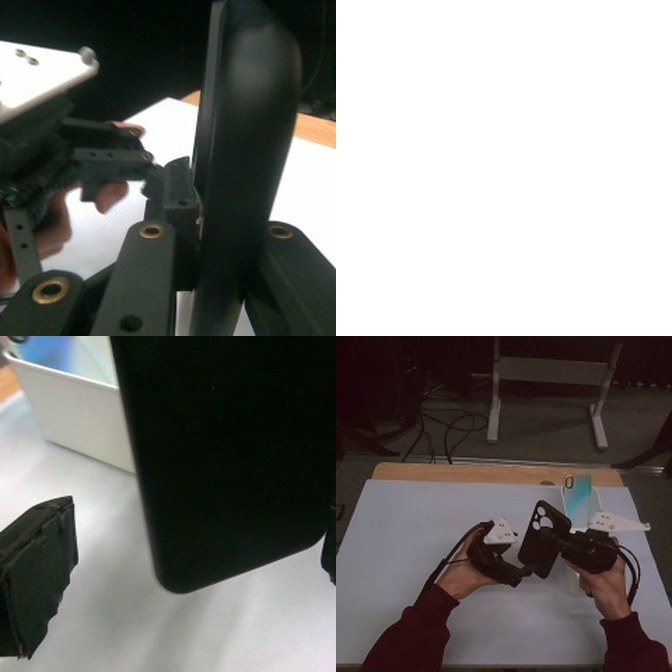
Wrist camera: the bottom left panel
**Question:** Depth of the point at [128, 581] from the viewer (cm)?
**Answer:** Around 22.8 cm.

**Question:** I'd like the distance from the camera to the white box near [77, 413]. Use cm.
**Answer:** It's roughly 26.1 cm from the lens.

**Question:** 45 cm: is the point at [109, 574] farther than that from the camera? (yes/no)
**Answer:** no

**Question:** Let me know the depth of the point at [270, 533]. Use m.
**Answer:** About 0.118 m.

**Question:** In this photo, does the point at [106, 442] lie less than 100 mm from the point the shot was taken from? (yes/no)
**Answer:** no

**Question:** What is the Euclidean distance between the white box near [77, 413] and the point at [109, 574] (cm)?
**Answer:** approx 13.9 cm

